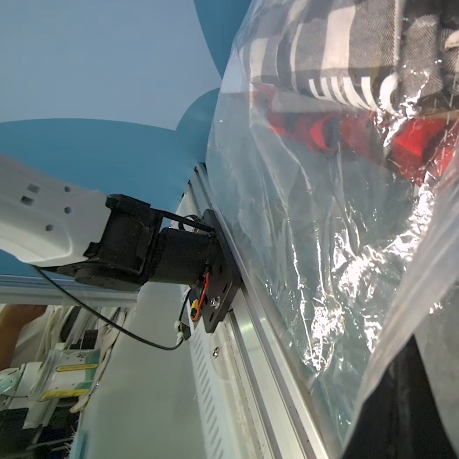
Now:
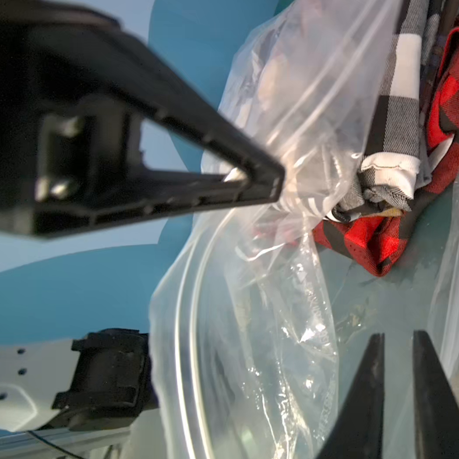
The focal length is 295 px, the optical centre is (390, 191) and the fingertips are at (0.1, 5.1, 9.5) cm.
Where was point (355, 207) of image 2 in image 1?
[428, 95]
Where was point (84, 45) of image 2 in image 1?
out of view
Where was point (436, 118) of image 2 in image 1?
out of view
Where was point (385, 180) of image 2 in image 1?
out of view
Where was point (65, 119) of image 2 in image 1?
out of view
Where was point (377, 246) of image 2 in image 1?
[434, 156]
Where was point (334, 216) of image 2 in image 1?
[393, 107]
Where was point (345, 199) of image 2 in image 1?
[415, 83]
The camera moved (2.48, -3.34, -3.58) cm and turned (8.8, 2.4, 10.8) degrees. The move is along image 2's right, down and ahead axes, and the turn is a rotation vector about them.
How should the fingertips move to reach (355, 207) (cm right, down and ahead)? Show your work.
In image 1: (428, 95)
Lens distortion: small, but non-square pixels can throw off triangulation
Depth: about 20.2 cm
Right of the camera = (x - centre x) * depth / focal length = (355 - 390) * 20.2 / 295 = -2.4 cm
Down from the camera = (y - centre y) * depth / focal length = (207 - 191) * 20.2 / 295 = 1.1 cm
Offset = (right, down, depth) - fingertips = (-2.4, 1.1, 20.2) - (0.1, 5.1, 9.5) = (-2.5, -4.0, 10.7) cm
Between the fingers? no
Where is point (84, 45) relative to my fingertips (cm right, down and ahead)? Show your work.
In image 1: out of view, so can't triangulate
Depth: about 9.4 cm
Right of the camera: about -9.8 cm
Down from the camera: about -4.4 cm
Offset = (right, down, depth) - fingertips = (-9.8, -4.4, 9.4) - (0.1, 5.1, 9.5) = (-9.9, -9.5, -0.1) cm
Between the fingers? no
